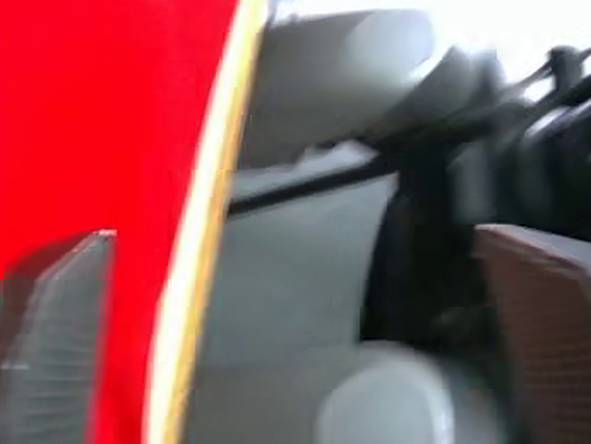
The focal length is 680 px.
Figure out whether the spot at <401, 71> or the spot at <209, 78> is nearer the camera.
spot at <209, 78>
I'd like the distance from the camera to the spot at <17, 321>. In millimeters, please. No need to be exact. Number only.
68
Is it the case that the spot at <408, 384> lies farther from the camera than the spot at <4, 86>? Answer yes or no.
Yes.
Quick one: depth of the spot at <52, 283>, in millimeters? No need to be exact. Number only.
74
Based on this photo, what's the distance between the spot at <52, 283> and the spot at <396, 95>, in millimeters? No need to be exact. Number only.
377
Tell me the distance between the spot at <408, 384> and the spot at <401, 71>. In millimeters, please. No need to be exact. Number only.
192
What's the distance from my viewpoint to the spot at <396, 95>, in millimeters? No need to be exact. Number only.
430
